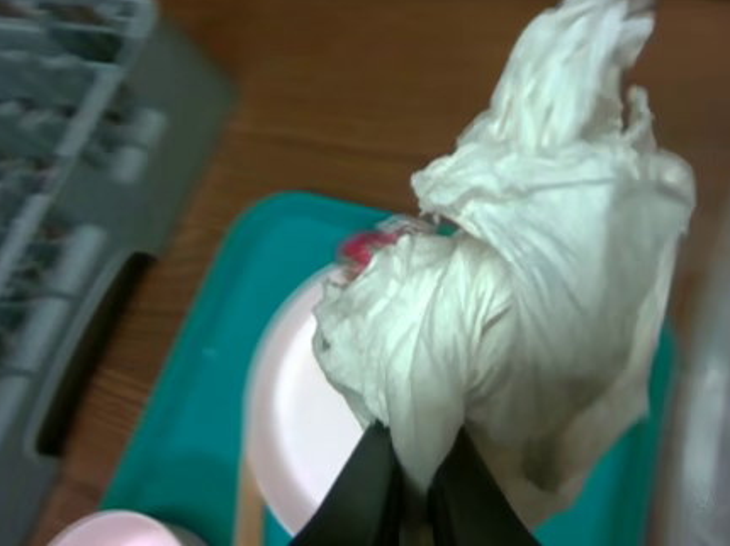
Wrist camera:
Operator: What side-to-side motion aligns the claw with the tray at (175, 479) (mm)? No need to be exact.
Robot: 158 mm to the left
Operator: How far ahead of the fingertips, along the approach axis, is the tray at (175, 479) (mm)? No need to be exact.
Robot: approximately 188 mm
